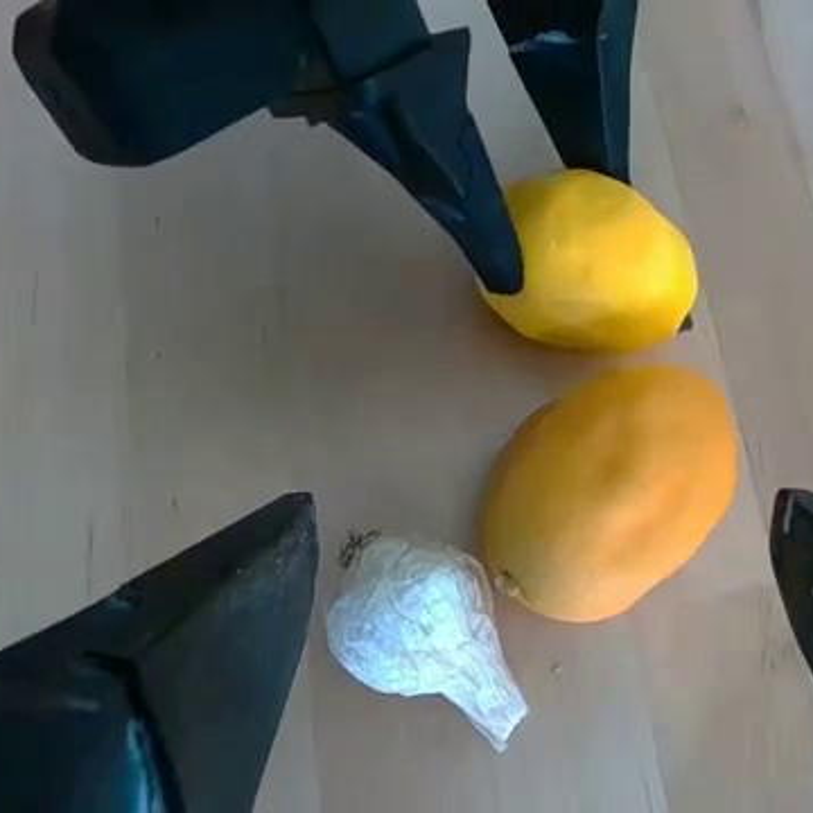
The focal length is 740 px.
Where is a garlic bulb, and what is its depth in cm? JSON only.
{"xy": [423, 633], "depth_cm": 17.4}
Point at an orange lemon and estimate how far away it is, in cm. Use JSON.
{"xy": [610, 491], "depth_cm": 17.2}
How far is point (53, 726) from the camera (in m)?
0.052
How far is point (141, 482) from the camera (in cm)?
21.3
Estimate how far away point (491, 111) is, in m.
0.258
